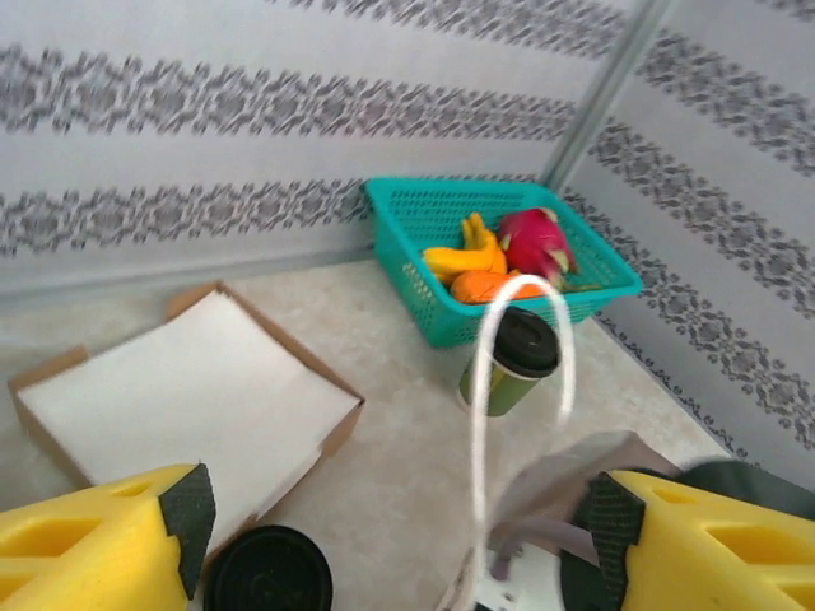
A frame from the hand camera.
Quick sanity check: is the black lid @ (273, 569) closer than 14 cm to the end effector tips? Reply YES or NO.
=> NO
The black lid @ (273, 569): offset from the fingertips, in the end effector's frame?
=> left 9.7 cm, then down 26.9 cm, then forward 18.1 cm
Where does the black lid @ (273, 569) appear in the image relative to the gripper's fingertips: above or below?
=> below
